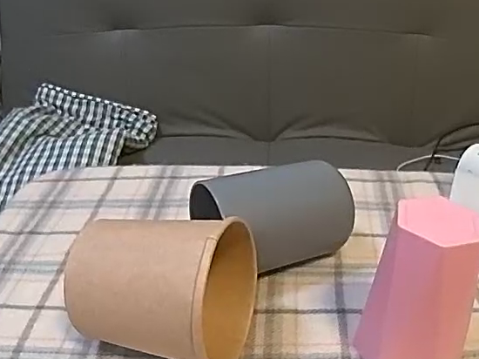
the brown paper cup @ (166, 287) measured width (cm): 7.1
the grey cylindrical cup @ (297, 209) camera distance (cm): 35.4
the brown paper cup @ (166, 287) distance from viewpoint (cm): 26.3
